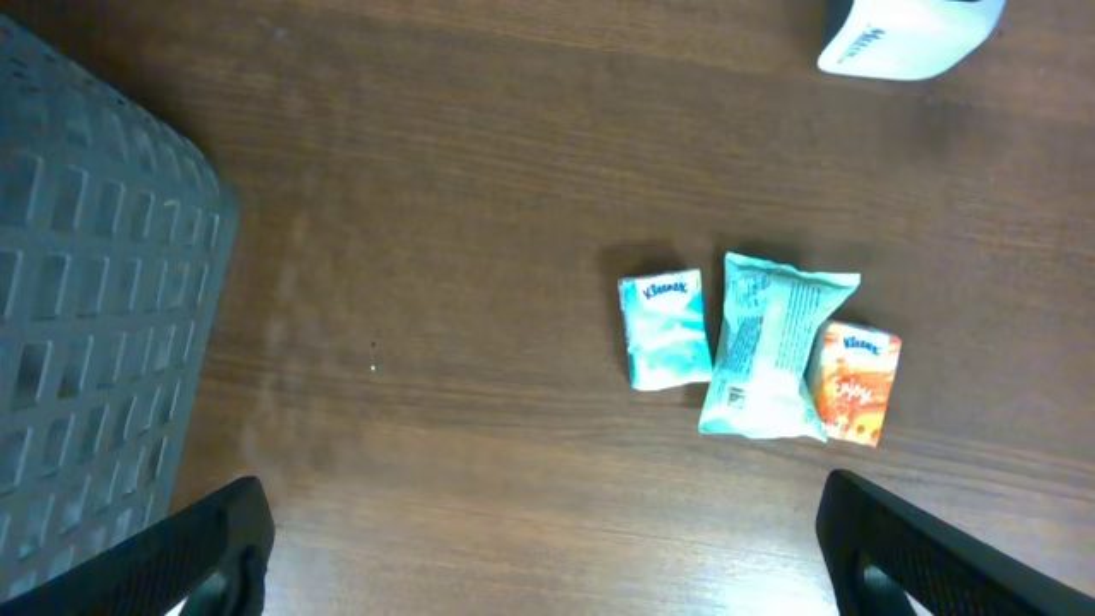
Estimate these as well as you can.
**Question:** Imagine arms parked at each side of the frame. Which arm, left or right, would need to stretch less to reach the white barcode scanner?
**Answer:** Right.

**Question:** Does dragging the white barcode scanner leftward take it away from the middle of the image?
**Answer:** No.

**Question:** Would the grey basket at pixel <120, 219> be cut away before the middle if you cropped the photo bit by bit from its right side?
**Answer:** No.

